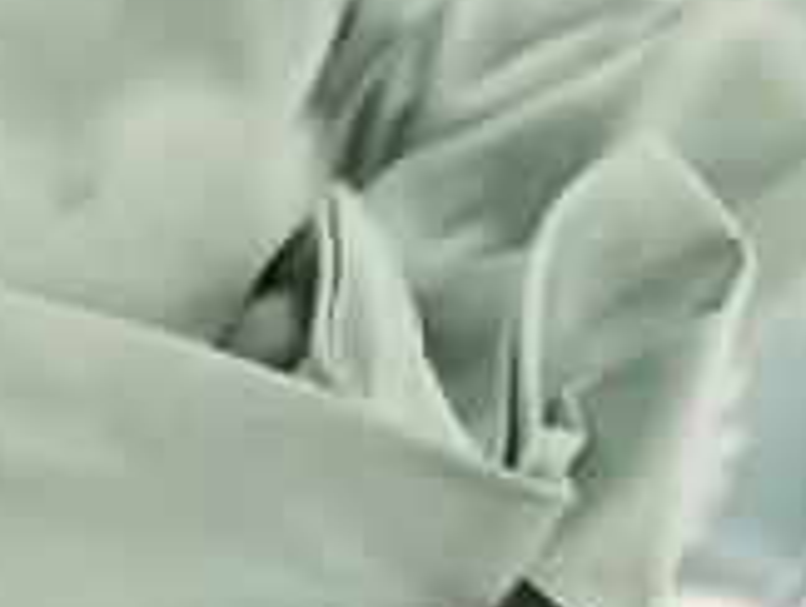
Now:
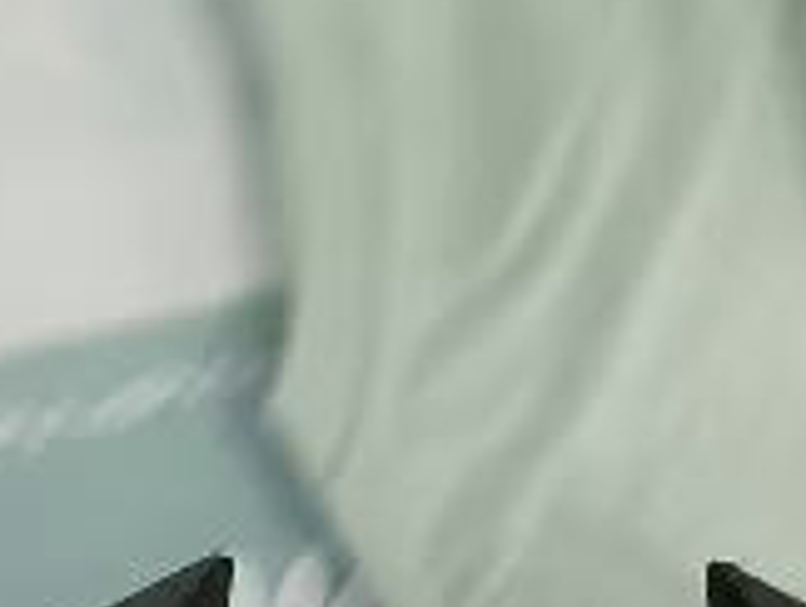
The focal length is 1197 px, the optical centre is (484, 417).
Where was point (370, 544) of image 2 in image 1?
out of view
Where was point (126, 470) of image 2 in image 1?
out of view
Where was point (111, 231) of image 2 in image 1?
out of view
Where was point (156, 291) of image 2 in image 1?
out of view
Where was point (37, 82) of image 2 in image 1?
out of view
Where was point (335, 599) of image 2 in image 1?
out of view
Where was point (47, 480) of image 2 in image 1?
out of view
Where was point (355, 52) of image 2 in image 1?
out of view
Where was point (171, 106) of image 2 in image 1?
out of view
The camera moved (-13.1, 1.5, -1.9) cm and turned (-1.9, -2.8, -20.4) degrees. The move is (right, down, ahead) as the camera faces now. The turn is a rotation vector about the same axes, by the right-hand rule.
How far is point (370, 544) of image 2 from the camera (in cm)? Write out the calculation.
Match in image 1: out of view, so can't triangulate
Depth by eye ≈ 31.9 cm
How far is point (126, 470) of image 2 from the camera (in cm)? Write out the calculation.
Match in image 1: out of view, so can't triangulate
Depth by eye ≈ 27.3 cm
